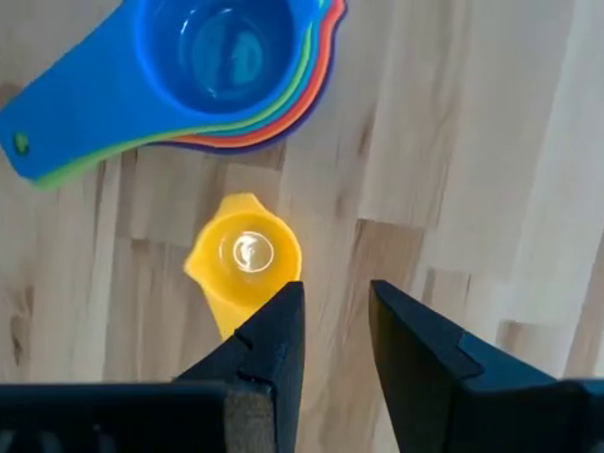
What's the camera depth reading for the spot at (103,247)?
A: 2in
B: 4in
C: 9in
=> C: 9in
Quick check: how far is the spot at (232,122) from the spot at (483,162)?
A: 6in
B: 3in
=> A: 6in
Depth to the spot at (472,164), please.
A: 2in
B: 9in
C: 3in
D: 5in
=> B: 9in
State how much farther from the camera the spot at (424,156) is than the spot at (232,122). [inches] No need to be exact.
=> 3in.
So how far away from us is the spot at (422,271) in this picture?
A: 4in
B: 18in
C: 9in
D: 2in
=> C: 9in
